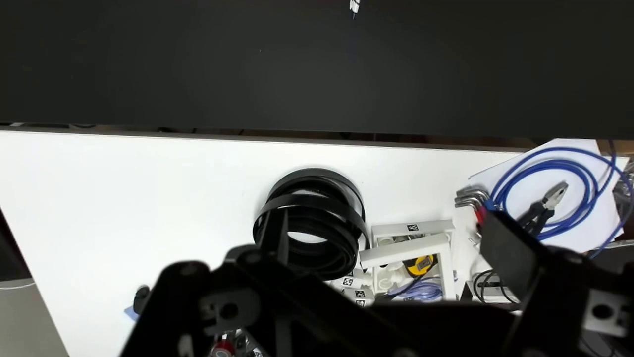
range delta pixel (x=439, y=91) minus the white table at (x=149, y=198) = -12.4 cm
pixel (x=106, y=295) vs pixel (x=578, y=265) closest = Pixel (x=578, y=265)
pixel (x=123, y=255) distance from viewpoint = 78.2 cm
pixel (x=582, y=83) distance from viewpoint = 58.5 cm
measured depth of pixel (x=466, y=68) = 57.0 cm
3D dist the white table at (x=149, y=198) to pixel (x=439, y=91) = 57.0 cm
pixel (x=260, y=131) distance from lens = 66.1 cm
